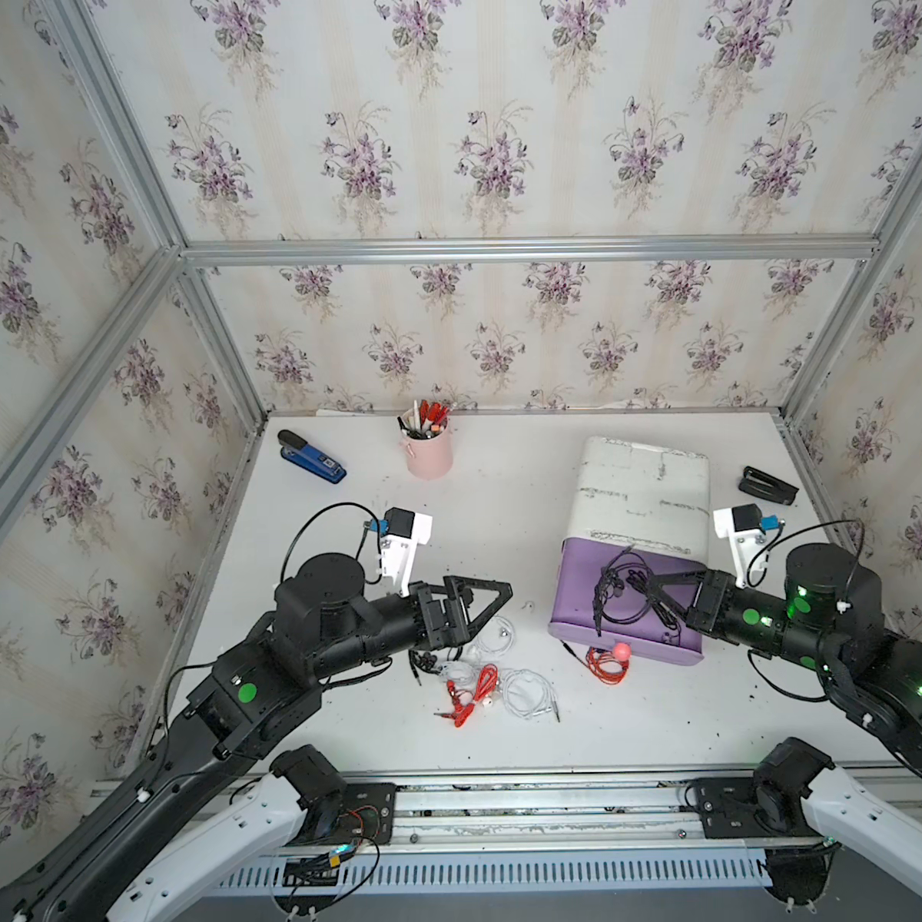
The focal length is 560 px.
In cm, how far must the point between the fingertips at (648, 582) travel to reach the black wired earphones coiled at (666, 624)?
15.2
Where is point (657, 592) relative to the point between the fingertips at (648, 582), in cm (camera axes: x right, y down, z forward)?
0.5, 0.9, -1.7
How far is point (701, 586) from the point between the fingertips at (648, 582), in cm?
7.0
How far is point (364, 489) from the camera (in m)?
1.11
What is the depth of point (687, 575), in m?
0.62
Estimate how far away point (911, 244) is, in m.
0.93
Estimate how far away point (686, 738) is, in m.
0.82
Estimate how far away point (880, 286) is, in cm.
99.7
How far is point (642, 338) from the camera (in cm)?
114.2
